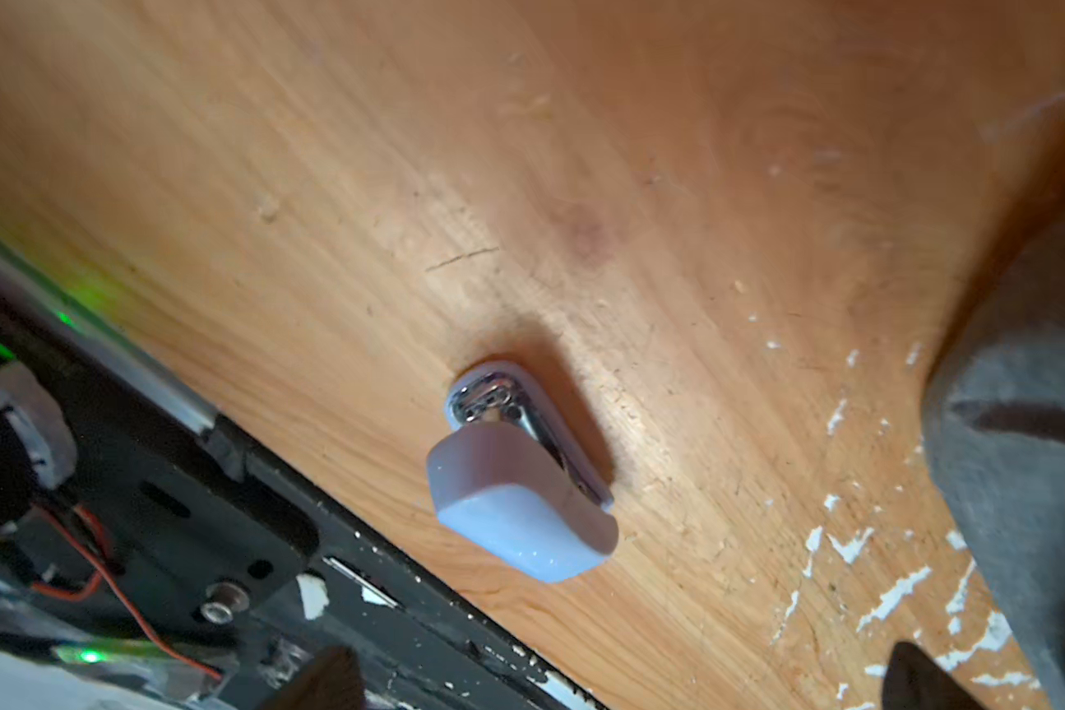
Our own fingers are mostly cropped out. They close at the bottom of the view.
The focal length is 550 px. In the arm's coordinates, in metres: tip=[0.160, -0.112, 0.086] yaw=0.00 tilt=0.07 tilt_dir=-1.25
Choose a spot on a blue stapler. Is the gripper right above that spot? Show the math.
Blue stapler: at (524, 497)
Where the gripper would land: (600, 402)
Offset right in the image: about -0.019 m
Offset up in the image: about -0.002 m
Image right, in the arm's axes = (cos(yaw), sin(yaw)) = (cos(0.00), sin(0.00)) = (1.000, 0.000)
Image up, in the arm's axes = (-sin(yaw), cos(yaw)) = (0.000, 1.000)
Move = offset right * image right + offset up * image up = -0.019 * (1.000, 0.000) + (-0.002) * (0.000, 1.000) = (-0.019, -0.002) m
Goal = tip + move = (0.160, -0.112) + (-0.019, -0.002) = (0.141, -0.114) m
Distance to move = sqrt((-0.019)^2 + (-0.002)^2) = 0.019 m
Lined up (within 0.02 m)? 0.019 < 0.02, so yes
